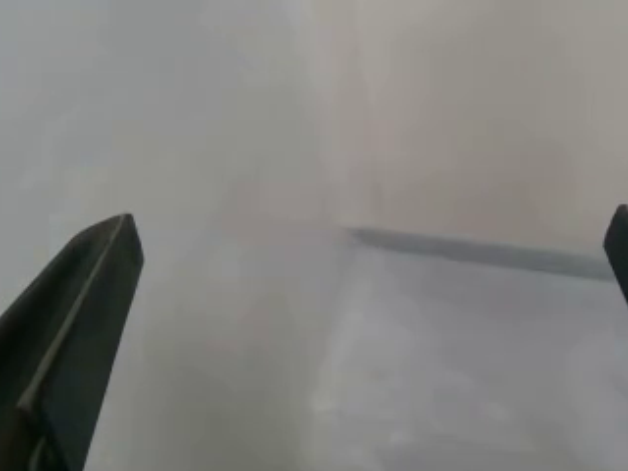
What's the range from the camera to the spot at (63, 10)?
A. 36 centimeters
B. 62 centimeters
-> A
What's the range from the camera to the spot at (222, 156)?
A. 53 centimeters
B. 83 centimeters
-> A
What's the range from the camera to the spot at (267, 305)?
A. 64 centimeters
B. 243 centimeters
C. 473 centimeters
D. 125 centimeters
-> A
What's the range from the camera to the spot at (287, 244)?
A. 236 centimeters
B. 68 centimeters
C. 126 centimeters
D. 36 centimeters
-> B
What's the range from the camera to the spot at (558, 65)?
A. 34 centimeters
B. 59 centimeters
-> B
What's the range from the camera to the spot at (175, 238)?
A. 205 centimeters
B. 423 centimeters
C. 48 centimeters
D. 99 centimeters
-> C
